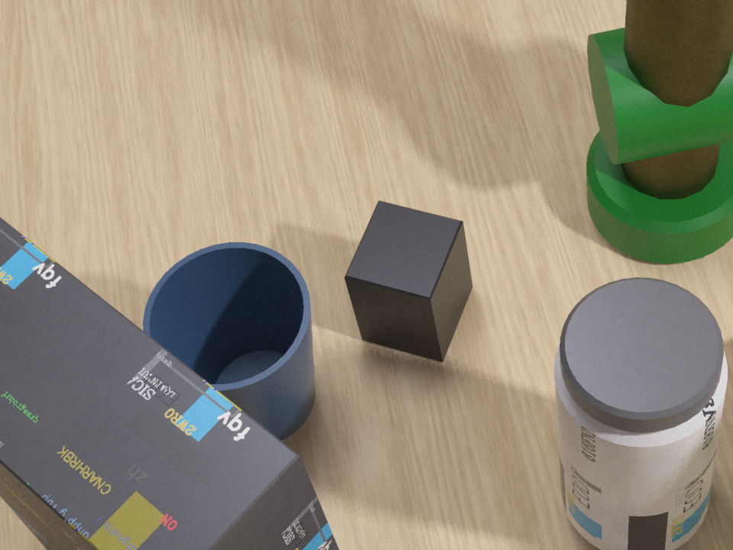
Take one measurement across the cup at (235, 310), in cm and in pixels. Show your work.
Physical span ~ 8.0 cm
Edge pixels: (176, 263), (314, 373)
Apparent span = sqrt((314 - 176)**2 + (373 - 263)**2) = 176 px
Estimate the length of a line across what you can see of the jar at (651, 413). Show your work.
Physical span ~ 6.2 cm
Edge pixels: (557, 413), (721, 413)
Apparent span = 721 - 557 = 164 px
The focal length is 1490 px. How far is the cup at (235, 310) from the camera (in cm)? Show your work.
Depth = focal length * physical span / apparent span = 1490 * 8.0 / 176 = 67.7 cm
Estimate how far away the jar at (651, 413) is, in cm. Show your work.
Depth = focal length * physical span / apparent span = 1490 * 6.2 / 164 = 56.3 cm
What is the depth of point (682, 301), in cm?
56.0
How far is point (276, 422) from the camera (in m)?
0.688
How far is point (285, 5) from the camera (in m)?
0.854
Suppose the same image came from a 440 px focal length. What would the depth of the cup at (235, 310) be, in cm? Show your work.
Depth = focal length * physical span / apparent span = 440 * 8.0 / 176 = 20.0 cm
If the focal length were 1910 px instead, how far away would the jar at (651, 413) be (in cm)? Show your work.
Depth = focal length * physical span / apparent span = 1910 * 6.2 / 164 = 72.2 cm
